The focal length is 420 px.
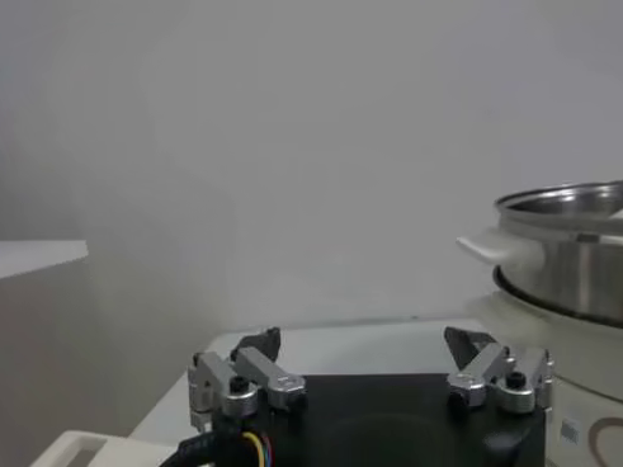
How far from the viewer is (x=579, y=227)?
260mm

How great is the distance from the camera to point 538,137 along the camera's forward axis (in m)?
0.61

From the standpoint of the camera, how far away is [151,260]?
73.5 cm

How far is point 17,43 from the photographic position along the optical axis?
698 mm

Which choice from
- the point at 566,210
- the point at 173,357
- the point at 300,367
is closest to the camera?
the point at 566,210

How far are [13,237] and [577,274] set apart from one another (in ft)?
2.81

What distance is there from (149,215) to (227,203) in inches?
5.44

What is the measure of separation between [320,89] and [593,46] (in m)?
0.40

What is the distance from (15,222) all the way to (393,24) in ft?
2.33

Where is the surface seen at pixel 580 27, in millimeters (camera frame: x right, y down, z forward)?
(384, -293, 571)

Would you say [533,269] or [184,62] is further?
[184,62]

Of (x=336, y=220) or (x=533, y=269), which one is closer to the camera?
(x=533, y=269)

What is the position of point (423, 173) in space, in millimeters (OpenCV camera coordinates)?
(175, -93, 643)

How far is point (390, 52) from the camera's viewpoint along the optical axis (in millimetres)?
617

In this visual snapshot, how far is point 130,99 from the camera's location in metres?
0.69

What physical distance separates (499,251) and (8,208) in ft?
2.64

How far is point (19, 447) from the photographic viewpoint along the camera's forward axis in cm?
84.9

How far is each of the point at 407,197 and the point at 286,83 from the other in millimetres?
257

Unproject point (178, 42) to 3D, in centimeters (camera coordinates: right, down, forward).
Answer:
(-20.3, -29.3, 66.0)

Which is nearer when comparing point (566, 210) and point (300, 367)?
point (566, 210)

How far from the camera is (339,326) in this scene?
70.1cm

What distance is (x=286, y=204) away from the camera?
68.3 cm

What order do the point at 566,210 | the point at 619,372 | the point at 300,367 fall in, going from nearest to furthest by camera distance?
the point at 619,372 → the point at 566,210 → the point at 300,367
